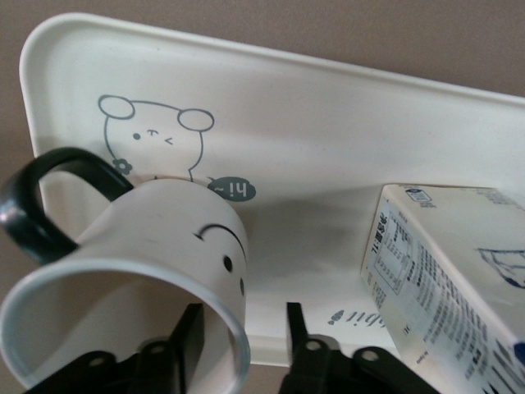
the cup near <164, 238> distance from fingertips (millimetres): 76
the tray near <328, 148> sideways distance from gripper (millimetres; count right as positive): 46
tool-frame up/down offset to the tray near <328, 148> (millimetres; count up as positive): 90
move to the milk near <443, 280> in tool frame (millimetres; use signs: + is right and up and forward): [86, 31, -27]
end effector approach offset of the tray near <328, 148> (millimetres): 21
